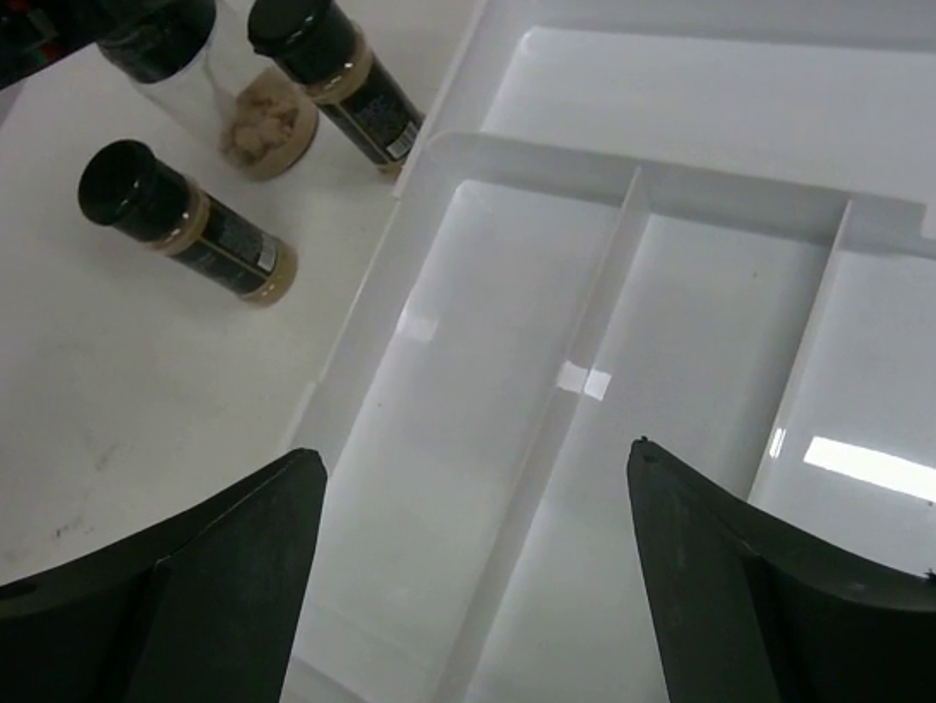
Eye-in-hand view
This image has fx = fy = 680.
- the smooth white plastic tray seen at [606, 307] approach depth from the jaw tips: 12 centimetres
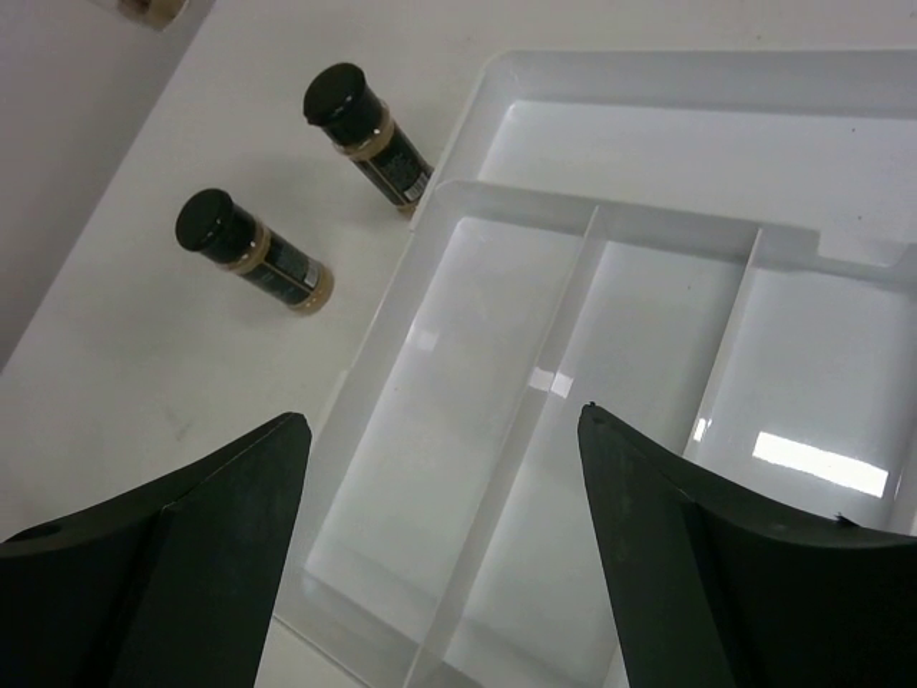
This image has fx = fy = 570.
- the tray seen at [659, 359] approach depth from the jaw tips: 10 centimetres
